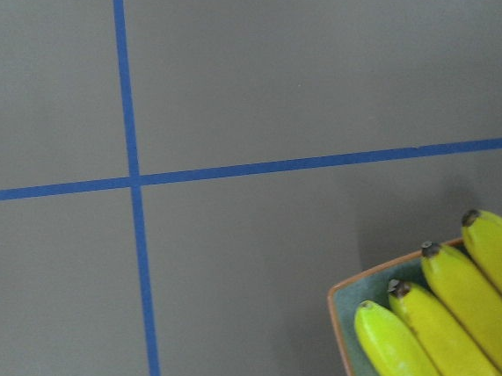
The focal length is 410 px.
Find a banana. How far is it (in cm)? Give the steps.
Pixel: (455, 355)
Edge pixels: (423, 348), (456, 321)
Apparent size = √((456 - 423)² + (348 - 321)²) = 43 px
Actual size ≈ 3.2 cm
Distance from the camera = focal length × actual size / apparent size = 410 × 3.2 / 43 = 30.5 cm
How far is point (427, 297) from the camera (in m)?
0.31
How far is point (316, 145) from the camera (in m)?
0.39
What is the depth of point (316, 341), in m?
0.38
